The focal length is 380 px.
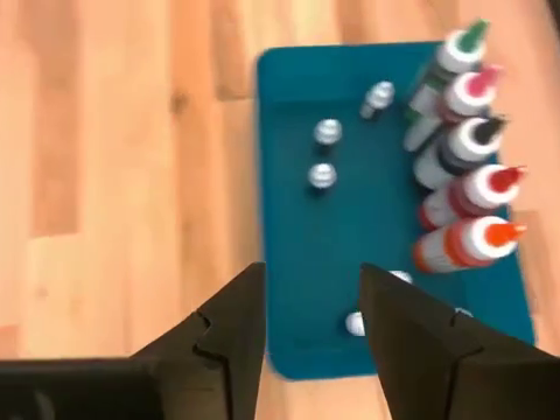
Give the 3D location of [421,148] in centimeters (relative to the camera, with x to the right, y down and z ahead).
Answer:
(12.9, -5.6, 34.5)

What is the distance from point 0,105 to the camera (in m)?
0.368

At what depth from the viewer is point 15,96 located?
14.57 inches

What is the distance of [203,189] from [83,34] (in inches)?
8.41

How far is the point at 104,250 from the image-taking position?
0.335 metres

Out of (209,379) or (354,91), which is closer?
(209,379)

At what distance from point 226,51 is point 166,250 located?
0.208 m

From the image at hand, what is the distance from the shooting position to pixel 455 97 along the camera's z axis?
0.269 m

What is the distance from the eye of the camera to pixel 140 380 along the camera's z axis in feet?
0.115

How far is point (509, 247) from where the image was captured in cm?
23.6

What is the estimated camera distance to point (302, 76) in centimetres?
34.1

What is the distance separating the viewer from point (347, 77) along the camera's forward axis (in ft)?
1.129

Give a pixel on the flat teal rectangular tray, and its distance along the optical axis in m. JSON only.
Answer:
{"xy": [287, 175], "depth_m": 0.353}

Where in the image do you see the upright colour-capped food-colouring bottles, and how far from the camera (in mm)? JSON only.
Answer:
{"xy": [462, 191], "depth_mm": 266}

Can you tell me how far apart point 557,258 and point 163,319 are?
35.2cm

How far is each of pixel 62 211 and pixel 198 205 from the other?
0.412ft

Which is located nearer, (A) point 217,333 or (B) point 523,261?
(A) point 217,333

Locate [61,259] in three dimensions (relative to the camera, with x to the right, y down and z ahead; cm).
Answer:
(-19.5, 4.4, 33.3)

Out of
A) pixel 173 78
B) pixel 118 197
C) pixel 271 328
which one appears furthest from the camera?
pixel 173 78
